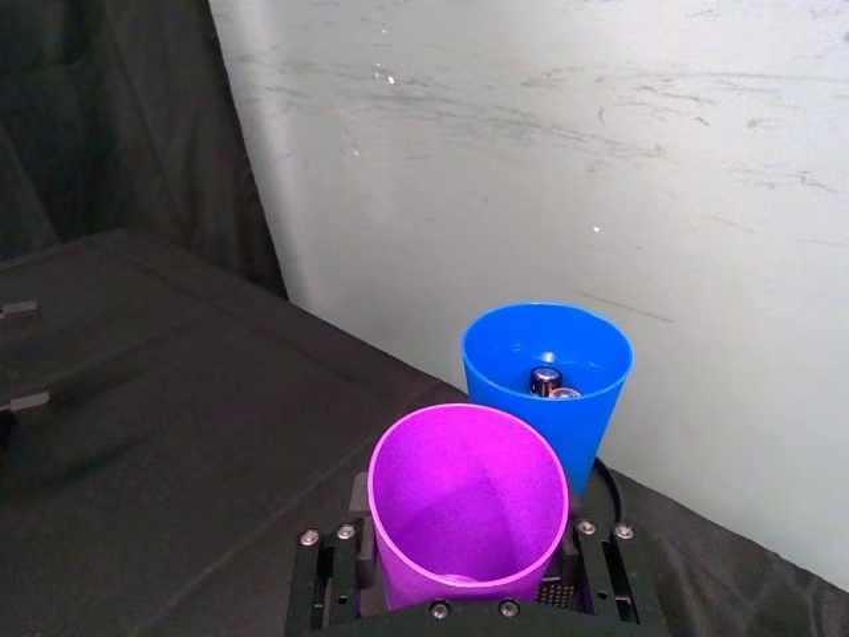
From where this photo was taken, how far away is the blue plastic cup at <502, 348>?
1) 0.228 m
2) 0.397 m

1

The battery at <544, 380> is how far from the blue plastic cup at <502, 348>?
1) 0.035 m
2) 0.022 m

2

